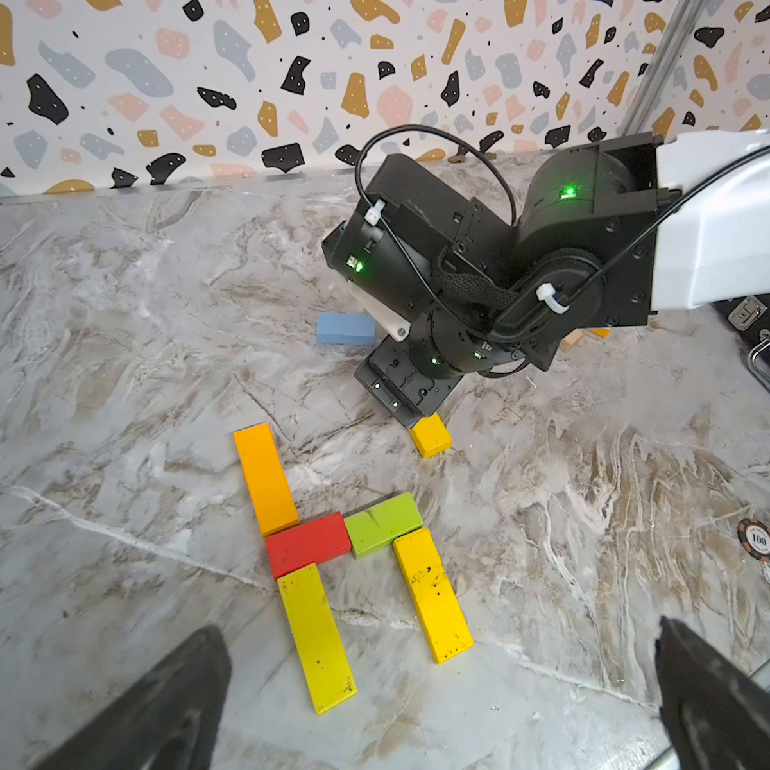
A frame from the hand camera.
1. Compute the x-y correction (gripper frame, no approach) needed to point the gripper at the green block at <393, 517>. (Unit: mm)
left by 38 and down by 154
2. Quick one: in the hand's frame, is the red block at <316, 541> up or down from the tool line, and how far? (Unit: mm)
down by 155
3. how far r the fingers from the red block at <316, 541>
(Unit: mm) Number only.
264
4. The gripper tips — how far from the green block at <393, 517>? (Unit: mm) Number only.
268
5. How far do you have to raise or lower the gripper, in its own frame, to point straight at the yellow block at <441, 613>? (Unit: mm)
down by 193
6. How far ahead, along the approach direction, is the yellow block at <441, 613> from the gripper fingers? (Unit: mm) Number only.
160
